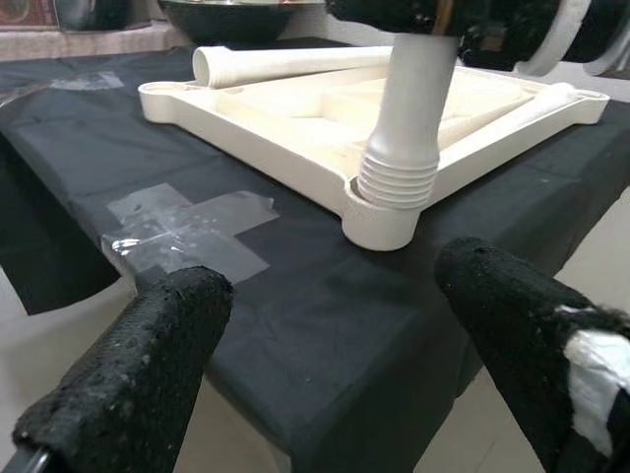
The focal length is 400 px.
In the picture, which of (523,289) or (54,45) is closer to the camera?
(523,289)

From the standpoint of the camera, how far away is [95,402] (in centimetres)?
5.4

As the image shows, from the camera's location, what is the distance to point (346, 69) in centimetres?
57.3

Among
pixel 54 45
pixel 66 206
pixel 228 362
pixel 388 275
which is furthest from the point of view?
pixel 54 45

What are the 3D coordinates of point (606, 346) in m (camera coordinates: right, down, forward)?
(0.040, 0.016, 0.056)

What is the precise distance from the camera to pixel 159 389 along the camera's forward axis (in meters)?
0.064

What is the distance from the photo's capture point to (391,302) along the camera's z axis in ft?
0.728

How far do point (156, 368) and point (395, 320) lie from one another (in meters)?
0.163

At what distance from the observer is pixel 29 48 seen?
905 mm

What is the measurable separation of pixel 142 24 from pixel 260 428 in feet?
3.692

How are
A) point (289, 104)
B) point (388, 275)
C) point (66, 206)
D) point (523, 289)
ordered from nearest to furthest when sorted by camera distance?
point (523, 289), point (388, 275), point (66, 206), point (289, 104)

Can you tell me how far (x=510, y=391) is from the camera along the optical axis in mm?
76

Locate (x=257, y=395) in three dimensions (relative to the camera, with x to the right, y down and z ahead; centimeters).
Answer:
(-2.8, 7.0, 17.4)

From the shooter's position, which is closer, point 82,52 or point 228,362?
point 228,362

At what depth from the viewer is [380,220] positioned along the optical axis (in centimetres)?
24.8

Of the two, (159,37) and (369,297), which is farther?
(159,37)

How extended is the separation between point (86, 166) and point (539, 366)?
379mm

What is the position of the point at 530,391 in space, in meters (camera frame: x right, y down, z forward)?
(0.036, 0.027, 0.069)

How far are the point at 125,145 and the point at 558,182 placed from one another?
1.315 feet

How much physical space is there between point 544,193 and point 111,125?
1.413 feet

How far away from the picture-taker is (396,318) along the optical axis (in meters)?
0.211

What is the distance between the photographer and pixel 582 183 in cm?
36.3
